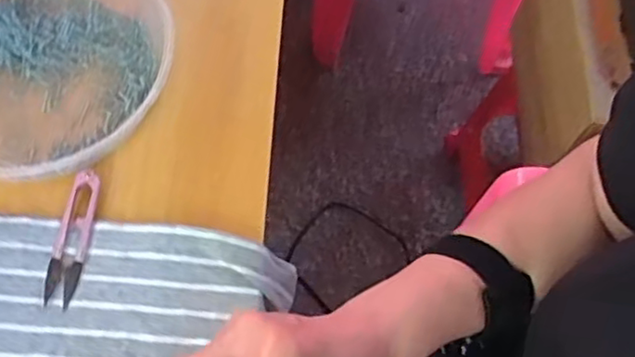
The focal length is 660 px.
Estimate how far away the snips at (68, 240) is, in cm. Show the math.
Edges: (88, 170), (48, 304)
True span ≈ 10.0 cm
Span in the image = √((88 - 48)² + (304 - 170)²) = 140 px
Depth = focal length · true span / span in the image = 660 · 10.0 / 140 = 47.1 cm
